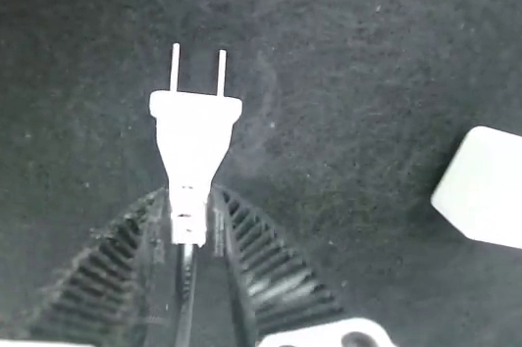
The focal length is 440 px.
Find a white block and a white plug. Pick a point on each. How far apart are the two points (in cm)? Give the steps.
White block: at (486, 192), depth: about 12.9 cm
White plug: at (194, 122), depth: about 12.9 cm
Difference across the image: about 8.7 cm
Depth difference = 12.9 - 12.9 = 0.0 cm
Straight-line distance = sqrt(difference across the image^2 + depth difference^2) = sqrt(8.7^2 + 0.0^2) = 8.7 cm
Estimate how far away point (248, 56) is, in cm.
12.7
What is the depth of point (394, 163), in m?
0.14
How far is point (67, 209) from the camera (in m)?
0.14
